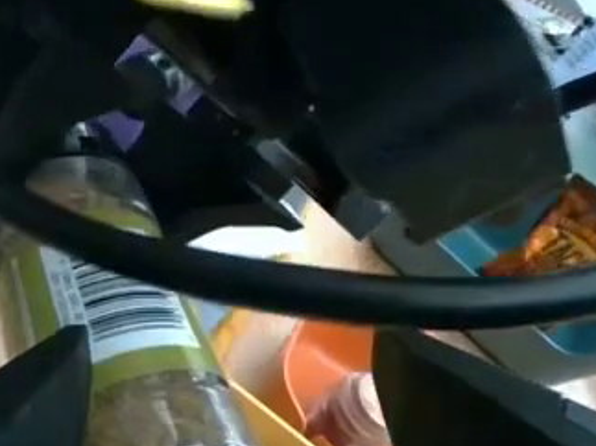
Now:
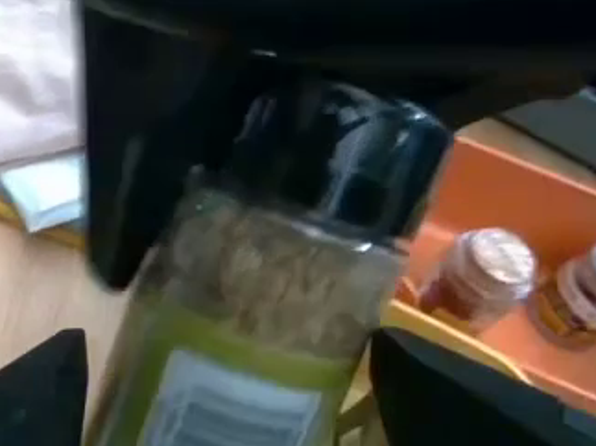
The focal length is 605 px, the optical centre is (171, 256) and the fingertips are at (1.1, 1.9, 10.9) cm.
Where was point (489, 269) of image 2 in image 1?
[369, 410]
